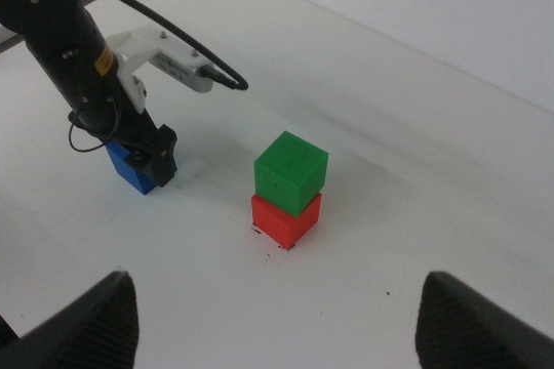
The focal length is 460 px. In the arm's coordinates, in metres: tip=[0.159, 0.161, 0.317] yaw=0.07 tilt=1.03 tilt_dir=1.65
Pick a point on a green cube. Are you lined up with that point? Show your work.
Green cube: pixel (291, 163)
Where the gripper would land if lowered vertically: below the image
Error right in the image ≈ 0.024 m
Error up in the image ≈ 0.221 m
Image right, in the arm's axes = (cos(yaw), sin(yaw)) = (cos(0.07), sin(0.07)) = (0.998, 0.070)
Image up, in the arm's axes = (-sin(yaw), cos(yaw)) = (-0.070, 0.998)
Move = error right × image right + error up × image up = 0.024 × (0.998, 0.070) + 0.221 × (-0.070, 0.998) = (0.008, 0.222) m
New position = tip + move = (0.159, 0.161) + (0.008, 0.222) = (0.167, 0.383) m
Length of the move = √(0.008² + 0.222²) = 0.222 m
Lined up (within 0.02 m)? 0.222 ≥ 0.02, so no
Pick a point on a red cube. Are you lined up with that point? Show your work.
Red cube: pixel (285, 227)
Where the gripper would land if lowered vertically: below the image
Error right in the image ≈ 0.020 m
Error up in the image ≈ 0.198 m
Image right, in the arm's axes = (cos(yaw), sin(yaw)) = (cos(0.07), sin(0.07)) = (0.998, 0.070)
Image up, in the arm's axes = (-sin(yaw), cos(yaw)) = (-0.070, 0.998)
Move = error right × image right + error up × image up = 0.020 × (0.998, 0.070) + 0.198 × (-0.070, 0.998) = (0.006, 0.199) m
New position = tip + move = (0.159, 0.161) + (0.006, 0.199) = (0.165, 0.360) m
Length of the move = √(0.006² + 0.199²) = 0.199 m
Lined up (within 0.02 m)? 0.199 ≥ 0.02, so no
